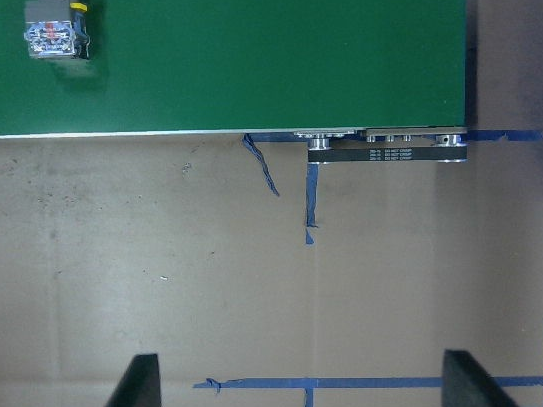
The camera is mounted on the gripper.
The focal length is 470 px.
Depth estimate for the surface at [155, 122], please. It's about 358 mm away.
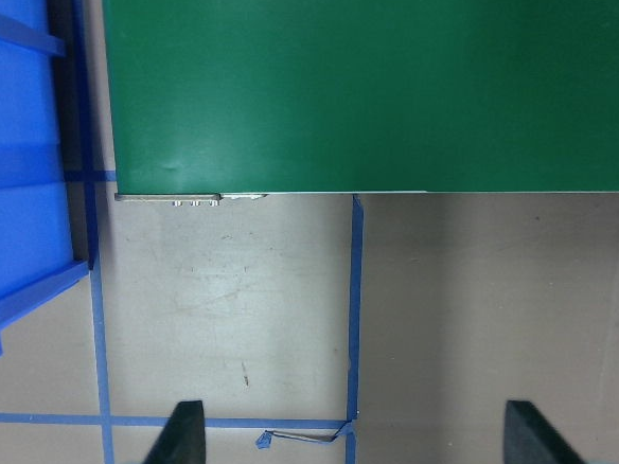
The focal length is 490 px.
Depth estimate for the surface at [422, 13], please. It's about 341 mm away.
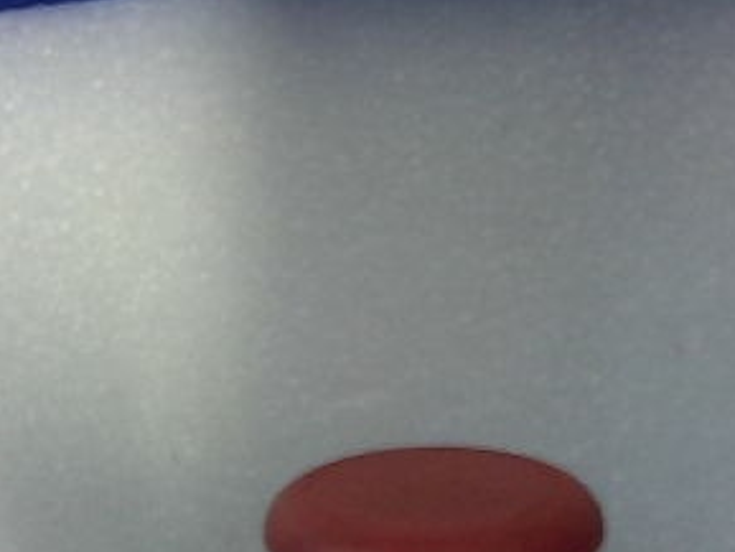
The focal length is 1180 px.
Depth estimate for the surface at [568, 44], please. It's about 158 mm away.
